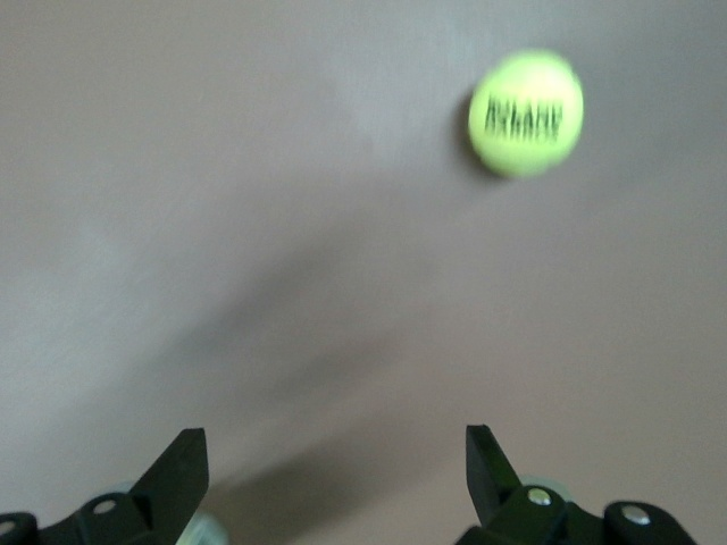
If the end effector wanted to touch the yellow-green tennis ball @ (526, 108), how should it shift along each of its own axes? 4.0 in to the right / 5.6 in up / 4.0 in forward.
